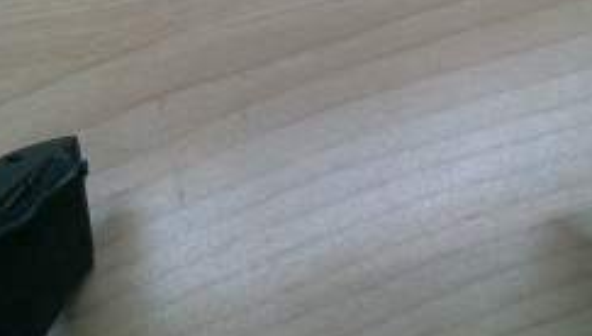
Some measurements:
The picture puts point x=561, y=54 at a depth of eleven centimetres.
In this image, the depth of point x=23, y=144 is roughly eleven centimetres.
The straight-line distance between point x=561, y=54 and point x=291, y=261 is seven centimetres.
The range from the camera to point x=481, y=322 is nine centimetres.
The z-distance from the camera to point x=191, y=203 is ten centimetres.
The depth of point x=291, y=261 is ten centimetres.
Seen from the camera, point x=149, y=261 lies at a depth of ten centimetres.
